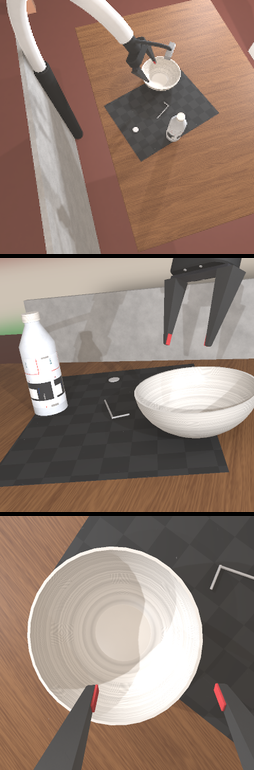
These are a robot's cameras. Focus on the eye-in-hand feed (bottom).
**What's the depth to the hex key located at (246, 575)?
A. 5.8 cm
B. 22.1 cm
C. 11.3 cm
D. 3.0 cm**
B

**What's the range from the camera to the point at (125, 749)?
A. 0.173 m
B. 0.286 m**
B

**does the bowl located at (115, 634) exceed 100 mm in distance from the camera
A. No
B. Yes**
B

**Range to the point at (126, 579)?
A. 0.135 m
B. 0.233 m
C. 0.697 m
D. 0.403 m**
B

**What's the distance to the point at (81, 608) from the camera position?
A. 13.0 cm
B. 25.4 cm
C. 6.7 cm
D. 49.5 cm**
B

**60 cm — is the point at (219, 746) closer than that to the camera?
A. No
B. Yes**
B

